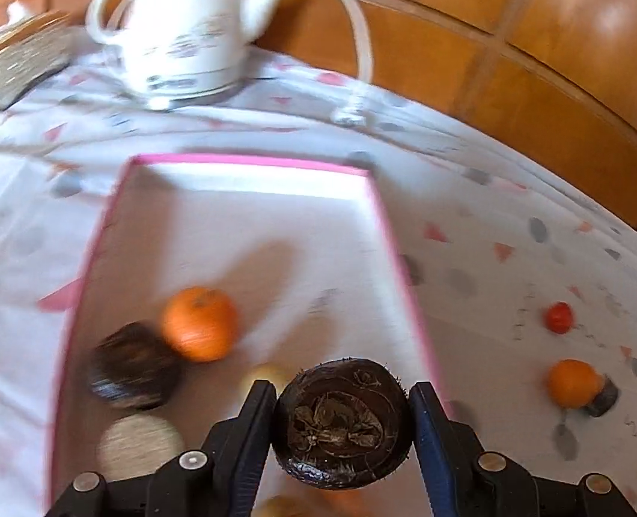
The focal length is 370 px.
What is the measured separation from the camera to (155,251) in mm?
229

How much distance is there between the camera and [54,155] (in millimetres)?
275

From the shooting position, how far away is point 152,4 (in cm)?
29.1

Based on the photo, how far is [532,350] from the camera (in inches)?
10.10

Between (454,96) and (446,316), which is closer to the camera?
(446,316)

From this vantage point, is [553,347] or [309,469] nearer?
[309,469]

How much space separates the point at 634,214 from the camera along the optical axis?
450 millimetres

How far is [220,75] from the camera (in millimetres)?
372

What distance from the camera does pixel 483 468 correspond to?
6.6cm

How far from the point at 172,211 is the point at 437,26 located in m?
0.39

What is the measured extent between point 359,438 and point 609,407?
25.6cm

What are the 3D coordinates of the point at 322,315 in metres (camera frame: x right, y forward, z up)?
(0.002, 0.224, -0.035)

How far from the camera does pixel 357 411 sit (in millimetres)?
97

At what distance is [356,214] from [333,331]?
0.366ft

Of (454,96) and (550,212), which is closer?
(550,212)

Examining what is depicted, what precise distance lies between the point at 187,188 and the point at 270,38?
30.7 centimetres

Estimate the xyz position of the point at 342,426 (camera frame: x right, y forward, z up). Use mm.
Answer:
(6, 95, -46)
